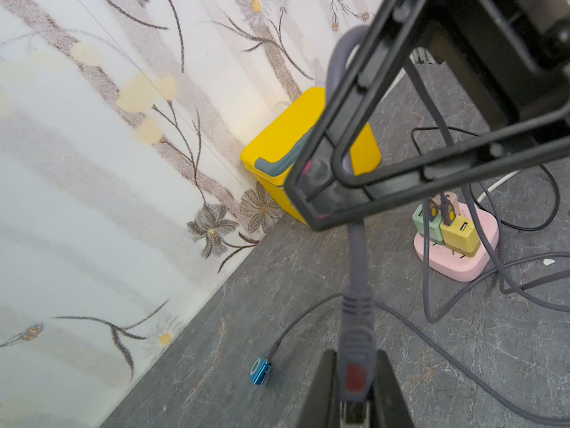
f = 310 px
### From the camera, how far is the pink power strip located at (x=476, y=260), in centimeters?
35.5 cm

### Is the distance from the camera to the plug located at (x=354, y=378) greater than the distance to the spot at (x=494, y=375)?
nope

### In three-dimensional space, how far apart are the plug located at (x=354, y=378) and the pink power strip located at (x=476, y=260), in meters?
0.358 m

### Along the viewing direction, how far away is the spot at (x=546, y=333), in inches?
11.5 in

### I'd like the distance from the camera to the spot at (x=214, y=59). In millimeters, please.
582 mm

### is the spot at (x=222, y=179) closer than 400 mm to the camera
nope

